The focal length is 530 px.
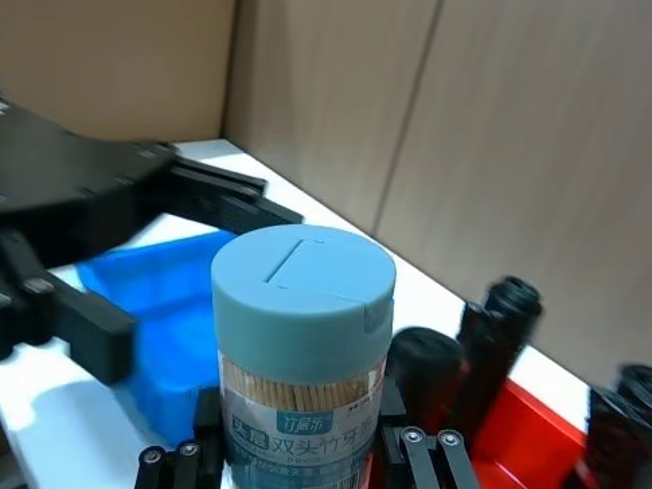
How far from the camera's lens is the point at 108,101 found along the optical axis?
0.777 meters

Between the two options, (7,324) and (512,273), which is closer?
(7,324)

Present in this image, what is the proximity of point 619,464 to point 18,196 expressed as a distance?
0.345 metres

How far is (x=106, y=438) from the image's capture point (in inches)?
15.03

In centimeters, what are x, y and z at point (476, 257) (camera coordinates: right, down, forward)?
(17.7, 1.5, 64.3)

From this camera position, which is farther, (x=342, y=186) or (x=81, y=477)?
(x=342, y=186)

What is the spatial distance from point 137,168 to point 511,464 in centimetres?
39.3

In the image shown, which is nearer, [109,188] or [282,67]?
[109,188]

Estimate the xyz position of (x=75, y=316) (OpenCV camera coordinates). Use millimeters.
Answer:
(-63, 18, 128)

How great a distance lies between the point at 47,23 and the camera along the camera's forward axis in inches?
26.18

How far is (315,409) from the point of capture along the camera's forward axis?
0.409ft

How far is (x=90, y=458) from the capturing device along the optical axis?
1.201 ft

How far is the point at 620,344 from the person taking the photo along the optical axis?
54.7cm

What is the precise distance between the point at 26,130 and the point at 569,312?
0.546m

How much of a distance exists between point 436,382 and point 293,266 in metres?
0.191

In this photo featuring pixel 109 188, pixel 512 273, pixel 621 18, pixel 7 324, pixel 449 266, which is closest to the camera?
pixel 7 324

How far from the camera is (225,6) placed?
32.71 inches

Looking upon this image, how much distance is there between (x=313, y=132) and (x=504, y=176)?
1.007ft

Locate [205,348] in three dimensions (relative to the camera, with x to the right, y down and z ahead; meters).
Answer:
(-0.113, 0.097, 0.488)

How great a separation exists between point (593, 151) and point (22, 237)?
52.1cm

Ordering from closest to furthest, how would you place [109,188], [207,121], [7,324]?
[7,324], [109,188], [207,121]

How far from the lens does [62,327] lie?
0.132 meters

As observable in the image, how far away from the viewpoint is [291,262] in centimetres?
12.8
